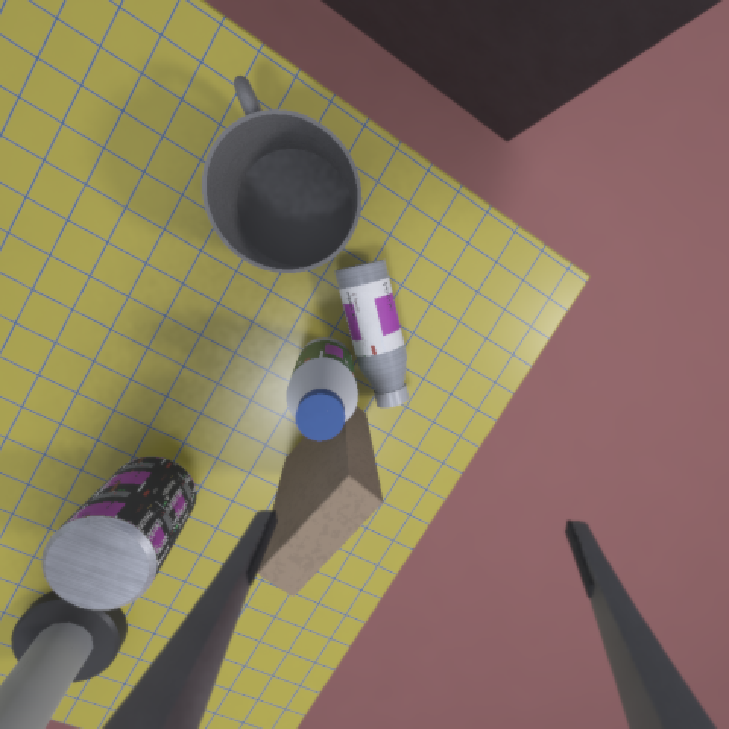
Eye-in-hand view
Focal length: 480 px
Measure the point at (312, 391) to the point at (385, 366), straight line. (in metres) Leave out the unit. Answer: 0.110
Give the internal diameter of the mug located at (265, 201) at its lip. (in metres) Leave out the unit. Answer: 0.093
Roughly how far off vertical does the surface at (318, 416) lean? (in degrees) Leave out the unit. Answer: 90
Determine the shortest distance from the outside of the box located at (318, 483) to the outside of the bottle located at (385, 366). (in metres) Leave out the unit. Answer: 0.016
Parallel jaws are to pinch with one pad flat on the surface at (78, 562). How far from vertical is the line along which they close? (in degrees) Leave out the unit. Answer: 0
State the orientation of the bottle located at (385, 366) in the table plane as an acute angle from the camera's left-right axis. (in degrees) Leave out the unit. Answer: 76
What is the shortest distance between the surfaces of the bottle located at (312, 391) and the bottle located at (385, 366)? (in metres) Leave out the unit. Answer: 0.004
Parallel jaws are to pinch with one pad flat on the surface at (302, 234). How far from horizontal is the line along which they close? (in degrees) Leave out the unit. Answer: 90
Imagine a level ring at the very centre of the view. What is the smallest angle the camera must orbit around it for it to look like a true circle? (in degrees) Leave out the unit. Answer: 13
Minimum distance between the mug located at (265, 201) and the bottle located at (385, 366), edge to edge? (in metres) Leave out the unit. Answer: 0.009
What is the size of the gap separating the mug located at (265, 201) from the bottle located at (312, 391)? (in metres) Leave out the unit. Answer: 0.062
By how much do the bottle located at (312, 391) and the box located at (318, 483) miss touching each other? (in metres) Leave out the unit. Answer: 0.008
